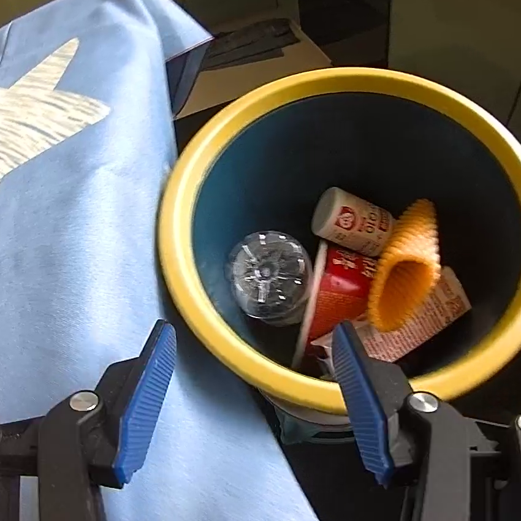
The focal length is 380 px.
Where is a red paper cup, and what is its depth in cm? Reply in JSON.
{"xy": [335, 296], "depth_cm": 29.8}
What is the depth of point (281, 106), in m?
0.264
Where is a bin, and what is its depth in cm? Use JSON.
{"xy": [194, 178], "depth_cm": 23.0}
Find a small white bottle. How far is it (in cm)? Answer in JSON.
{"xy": [353, 221], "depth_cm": 31.4}
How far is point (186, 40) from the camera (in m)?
0.385
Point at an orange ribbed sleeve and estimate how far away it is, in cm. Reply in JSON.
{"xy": [407, 271], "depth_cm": 20.4}
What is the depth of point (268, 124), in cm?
26.8
